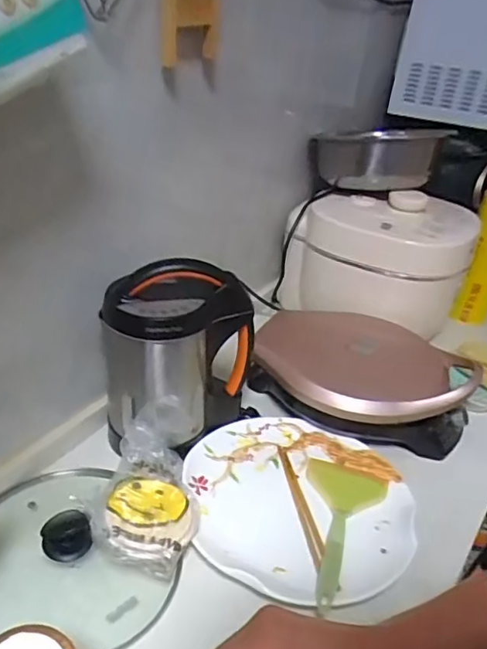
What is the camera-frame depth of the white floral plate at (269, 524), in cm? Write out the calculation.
Opposite edges: (198, 513), (416, 513)
Physical size parallel to the image plane ≈ 30.9 cm
Size in the image = 416 − 198 = 218 px
Focal length ≈ 550 px
Depth = focal length × physical size / size in the image = 550 × 30.9 / 218 = 78.0 cm
